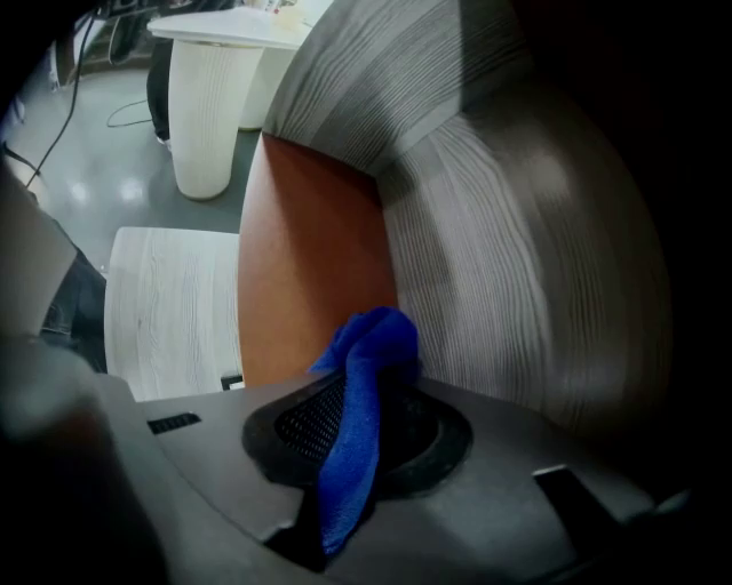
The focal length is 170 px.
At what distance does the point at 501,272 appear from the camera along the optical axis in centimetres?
9.4

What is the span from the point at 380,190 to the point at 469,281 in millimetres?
135

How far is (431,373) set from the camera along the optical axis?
0.134m

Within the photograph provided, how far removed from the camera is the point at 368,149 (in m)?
0.145

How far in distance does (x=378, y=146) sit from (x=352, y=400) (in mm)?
210

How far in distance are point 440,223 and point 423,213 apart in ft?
0.066

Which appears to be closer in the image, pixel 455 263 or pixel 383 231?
pixel 455 263

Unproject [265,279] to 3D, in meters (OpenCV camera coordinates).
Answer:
(-0.061, -0.005, 0.098)

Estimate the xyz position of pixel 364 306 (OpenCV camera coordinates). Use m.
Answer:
(-0.001, 0.015, 0.138)

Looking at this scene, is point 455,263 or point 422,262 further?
point 422,262

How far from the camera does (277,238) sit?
0.349ft

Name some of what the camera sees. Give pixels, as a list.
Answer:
- blue cloth [351, 457]

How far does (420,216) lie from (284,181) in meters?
0.116

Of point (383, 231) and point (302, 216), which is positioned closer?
point (302, 216)

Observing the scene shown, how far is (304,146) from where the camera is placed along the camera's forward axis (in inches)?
5.16

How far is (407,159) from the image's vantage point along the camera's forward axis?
0.145m

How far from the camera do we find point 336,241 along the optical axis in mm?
135

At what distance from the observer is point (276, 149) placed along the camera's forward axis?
0.371ft
